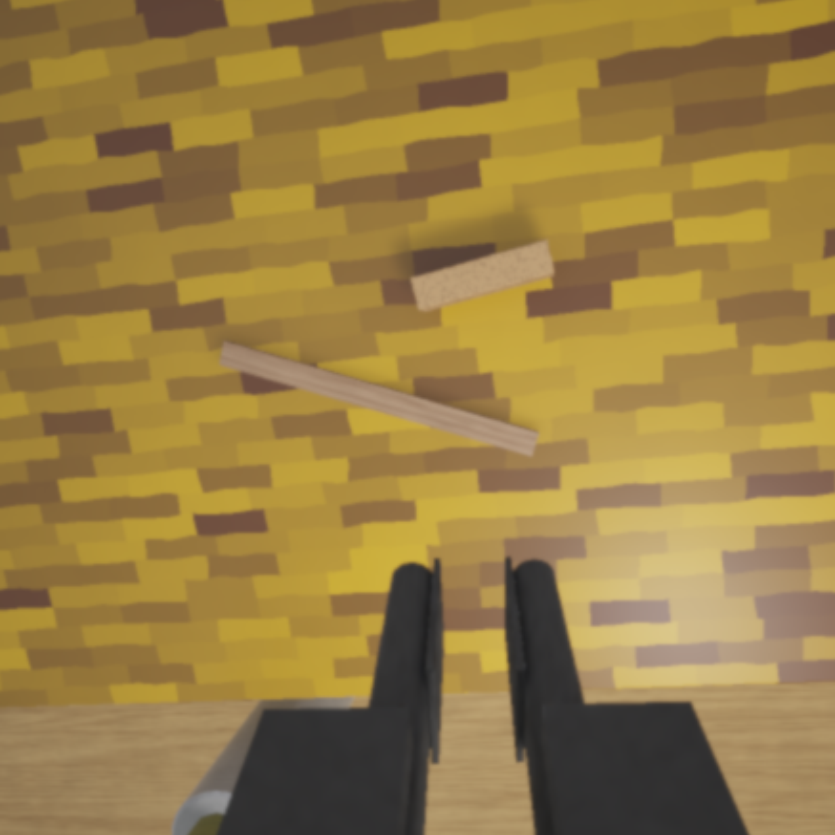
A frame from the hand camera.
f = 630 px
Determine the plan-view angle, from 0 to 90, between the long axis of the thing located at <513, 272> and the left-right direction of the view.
Approximately 15°.
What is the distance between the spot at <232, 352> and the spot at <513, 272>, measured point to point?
Approximately 209 millimetres.
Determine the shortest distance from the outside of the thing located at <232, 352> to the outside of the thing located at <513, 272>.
Approximately 59 millimetres.
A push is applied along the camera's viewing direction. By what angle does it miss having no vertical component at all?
Approximately 78°.
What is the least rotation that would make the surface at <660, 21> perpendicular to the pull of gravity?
Approximately 0°.
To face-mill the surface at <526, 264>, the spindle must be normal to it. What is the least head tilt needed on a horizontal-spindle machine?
Approximately 90°.
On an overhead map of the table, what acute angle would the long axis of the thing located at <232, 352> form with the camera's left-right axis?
Approximately 15°.
